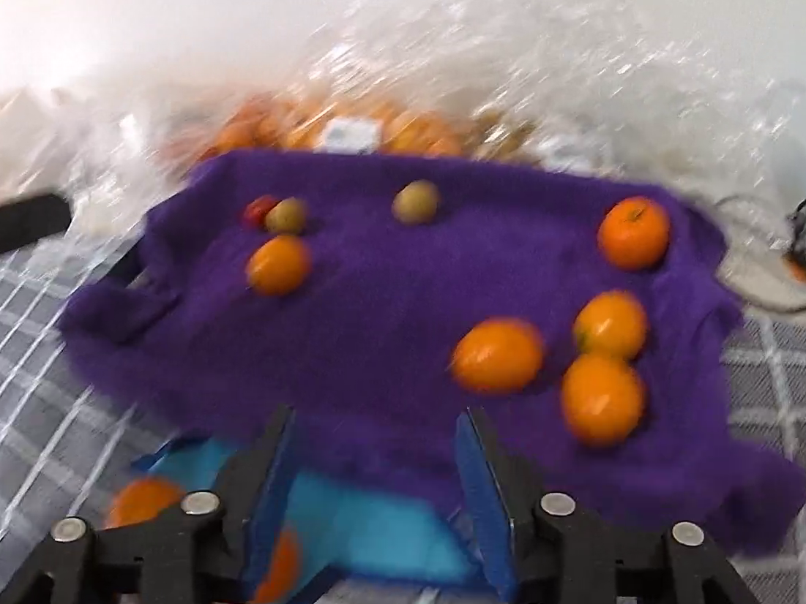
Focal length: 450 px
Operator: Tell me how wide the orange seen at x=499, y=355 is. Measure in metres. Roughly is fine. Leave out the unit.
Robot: 0.04
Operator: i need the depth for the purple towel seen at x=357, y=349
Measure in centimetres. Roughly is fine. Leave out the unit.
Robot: 22
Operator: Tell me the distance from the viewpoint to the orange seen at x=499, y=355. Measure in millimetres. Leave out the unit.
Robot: 181
